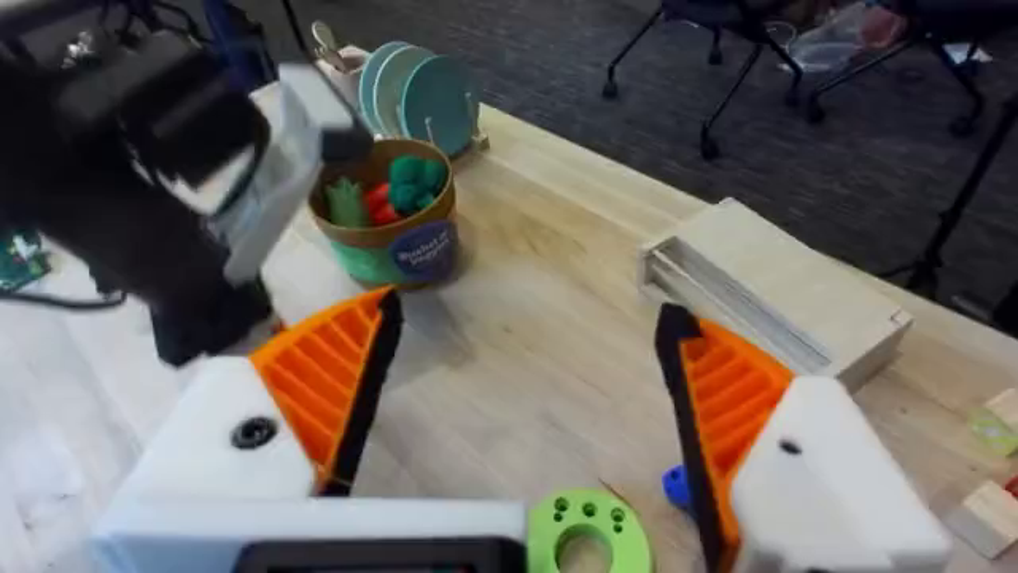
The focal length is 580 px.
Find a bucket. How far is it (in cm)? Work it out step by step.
Pixel: (401, 253)
Endpoints: (314, 213), (454, 213)
Apparent size = 454 − 314 = 140 px
Real size ≈ 13.1 cm
Depth = focal length × real size / apparent size = 580 × 13.1 / 140 = 54.3 cm
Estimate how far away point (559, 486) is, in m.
0.426
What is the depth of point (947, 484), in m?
0.398
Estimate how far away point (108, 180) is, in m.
0.290
